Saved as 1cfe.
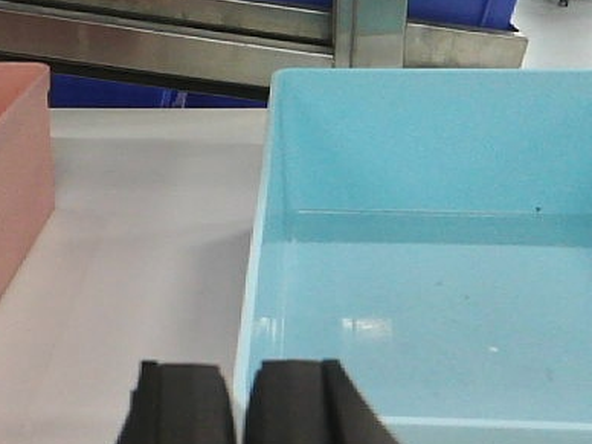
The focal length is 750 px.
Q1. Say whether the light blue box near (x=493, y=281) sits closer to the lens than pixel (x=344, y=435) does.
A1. No.

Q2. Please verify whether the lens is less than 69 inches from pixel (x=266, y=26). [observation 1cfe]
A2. Yes.

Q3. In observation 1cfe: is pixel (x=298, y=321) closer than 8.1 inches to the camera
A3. No.

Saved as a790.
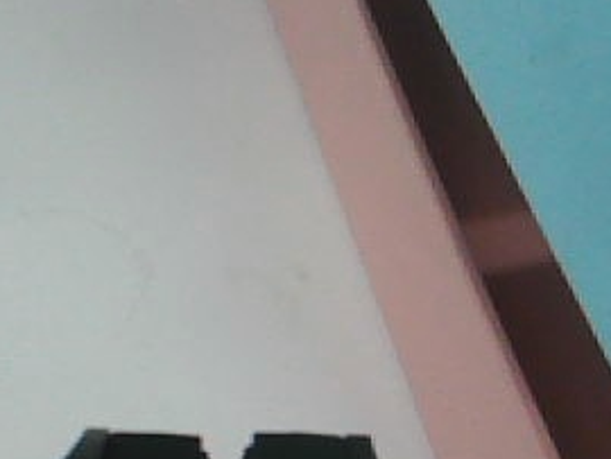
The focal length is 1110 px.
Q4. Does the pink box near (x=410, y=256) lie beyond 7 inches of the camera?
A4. Yes.

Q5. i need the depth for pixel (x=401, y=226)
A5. 12.2 inches.

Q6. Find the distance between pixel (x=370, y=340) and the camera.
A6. 13.9 inches.

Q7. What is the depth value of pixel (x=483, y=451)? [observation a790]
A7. 11.4 inches.

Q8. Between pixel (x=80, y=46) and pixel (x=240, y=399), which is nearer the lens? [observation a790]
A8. Pixel (x=240, y=399).

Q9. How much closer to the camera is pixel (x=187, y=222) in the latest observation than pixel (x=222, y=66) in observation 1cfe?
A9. 13.5 inches.

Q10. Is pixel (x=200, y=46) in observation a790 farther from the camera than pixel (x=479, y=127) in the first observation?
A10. No.

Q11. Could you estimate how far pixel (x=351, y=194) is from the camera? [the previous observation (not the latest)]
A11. 21.0 inches.

